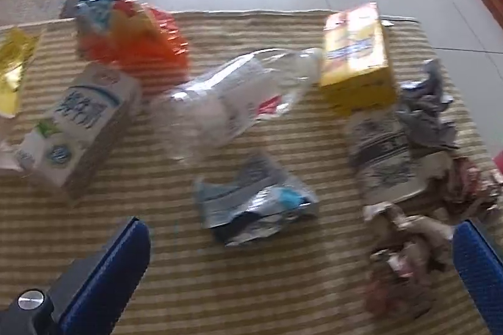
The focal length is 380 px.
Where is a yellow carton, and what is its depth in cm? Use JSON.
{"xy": [357, 74], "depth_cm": 29.2}
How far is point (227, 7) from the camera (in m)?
1.10
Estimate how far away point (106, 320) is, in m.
0.07
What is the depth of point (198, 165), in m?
0.29
